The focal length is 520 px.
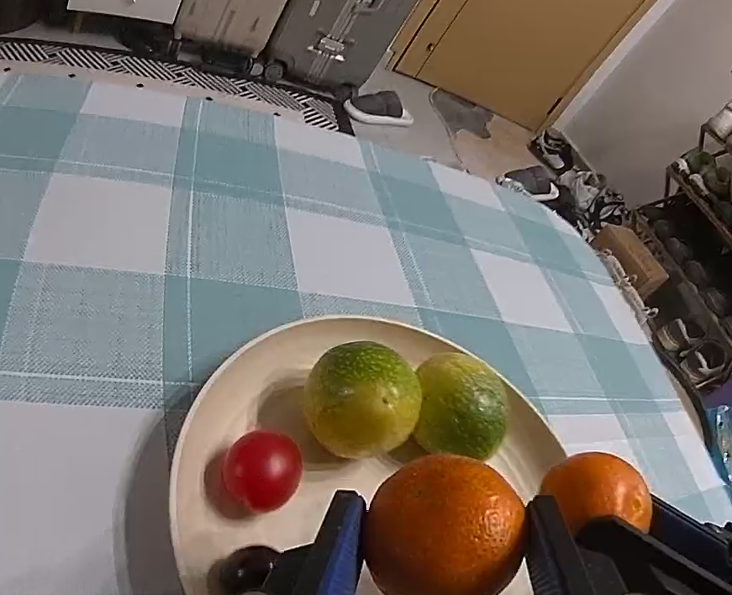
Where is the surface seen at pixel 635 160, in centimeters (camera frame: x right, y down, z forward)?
(138.0, -77.4, 240.0)

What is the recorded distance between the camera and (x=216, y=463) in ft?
0.669

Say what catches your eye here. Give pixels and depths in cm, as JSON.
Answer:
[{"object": "plate", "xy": [191, 452], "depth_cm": 19.0}]

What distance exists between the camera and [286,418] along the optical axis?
240 mm

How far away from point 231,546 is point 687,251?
197.8cm

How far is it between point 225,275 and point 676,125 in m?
2.649

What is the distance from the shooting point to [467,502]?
0.358ft

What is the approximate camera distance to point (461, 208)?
489mm

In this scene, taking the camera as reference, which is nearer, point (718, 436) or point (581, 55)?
point (718, 436)

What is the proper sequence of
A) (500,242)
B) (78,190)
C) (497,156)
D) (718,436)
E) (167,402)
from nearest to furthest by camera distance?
(167,402) < (78,190) < (500,242) < (718,436) < (497,156)

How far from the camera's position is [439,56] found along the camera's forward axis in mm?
2457

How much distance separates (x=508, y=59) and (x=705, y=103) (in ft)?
3.474

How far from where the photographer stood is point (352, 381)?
0.702ft

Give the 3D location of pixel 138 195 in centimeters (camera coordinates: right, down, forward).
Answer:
(-14.7, -6.9, 30.7)

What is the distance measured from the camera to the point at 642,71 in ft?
7.901

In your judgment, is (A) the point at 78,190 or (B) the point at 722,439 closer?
(A) the point at 78,190

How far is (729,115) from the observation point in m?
1.521

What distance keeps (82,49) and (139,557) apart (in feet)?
5.258
